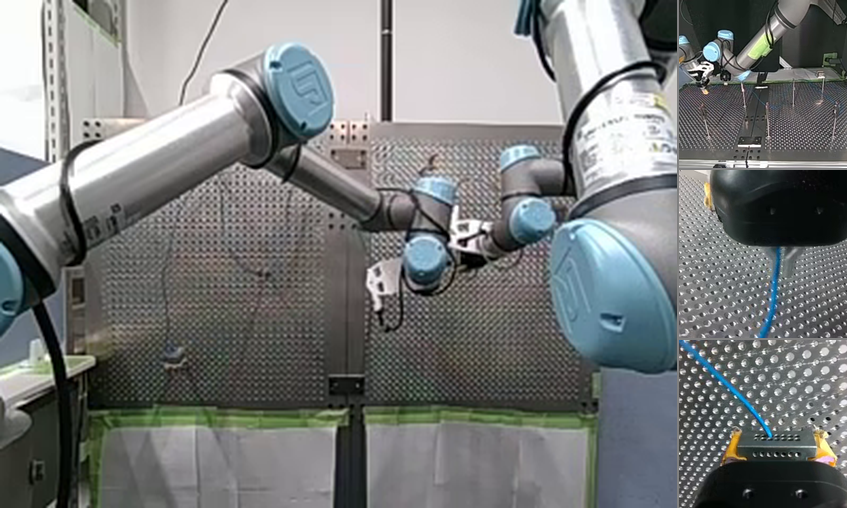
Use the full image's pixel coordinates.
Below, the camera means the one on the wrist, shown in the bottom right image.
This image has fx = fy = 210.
[request] How far does pixel (x=707, y=350) sit from the grey connector @ (x=776, y=448) (inches)?
[reply] 9.1
[request] Depth ordering question: pixel (x=837, y=394) in front of the grey connector @ (x=776, y=448) relative to the camera? Yes or no?
[reply] no
[request] Find the depth of pixel (x=707, y=350). Report lengths in inches.
[reply] 11.6
[request] What depth would a depth sensor at the camera report for pixel (x=828, y=399) (inches)?
[reply] 10.1
[request] Please tell me whether pixel (x=766, y=392) or pixel (x=832, y=486) is farther from the camera.
[reply] pixel (x=766, y=392)
[request] Camera-to-pixel (x=822, y=410) range (inches)?
[reply] 10.4
